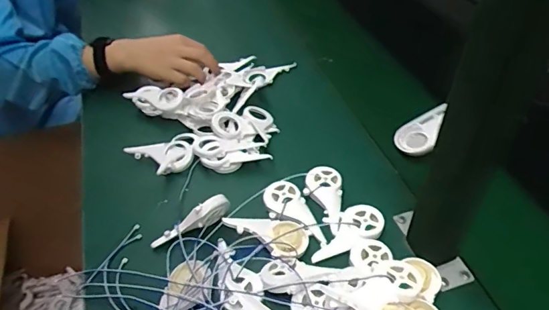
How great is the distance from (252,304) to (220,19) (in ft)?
2.68

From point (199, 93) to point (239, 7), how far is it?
1.730 feet

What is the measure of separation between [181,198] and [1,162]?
0.51 m

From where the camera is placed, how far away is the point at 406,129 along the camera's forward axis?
618 mm

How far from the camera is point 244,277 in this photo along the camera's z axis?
1.444 ft

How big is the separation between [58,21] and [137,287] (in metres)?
0.85

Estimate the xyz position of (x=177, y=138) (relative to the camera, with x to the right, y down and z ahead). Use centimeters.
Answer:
(-13.6, -2.3, 61.0)

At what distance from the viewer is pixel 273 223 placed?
1.629 ft

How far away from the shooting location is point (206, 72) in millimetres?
733

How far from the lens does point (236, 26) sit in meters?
1.06

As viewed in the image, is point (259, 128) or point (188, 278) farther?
point (259, 128)

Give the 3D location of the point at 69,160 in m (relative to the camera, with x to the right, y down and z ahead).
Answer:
(-0.421, 0.010, 0.902)

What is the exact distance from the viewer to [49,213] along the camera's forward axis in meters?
0.96

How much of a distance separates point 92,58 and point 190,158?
0.26 m

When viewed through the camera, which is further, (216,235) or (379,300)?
(216,235)

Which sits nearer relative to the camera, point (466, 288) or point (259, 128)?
point (466, 288)

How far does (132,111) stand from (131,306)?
13.49 inches

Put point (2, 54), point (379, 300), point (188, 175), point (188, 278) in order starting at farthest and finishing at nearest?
1. point (2, 54)
2. point (188, 175)
3. point (188, 278)
4. point (379, 300)

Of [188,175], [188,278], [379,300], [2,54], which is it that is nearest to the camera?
[379,300]

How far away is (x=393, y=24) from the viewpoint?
1.59 m

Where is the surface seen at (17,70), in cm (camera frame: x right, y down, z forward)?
(-41.1, -13.4, 70.1)

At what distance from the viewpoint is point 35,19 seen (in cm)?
91.3

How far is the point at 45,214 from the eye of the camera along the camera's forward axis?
956mm
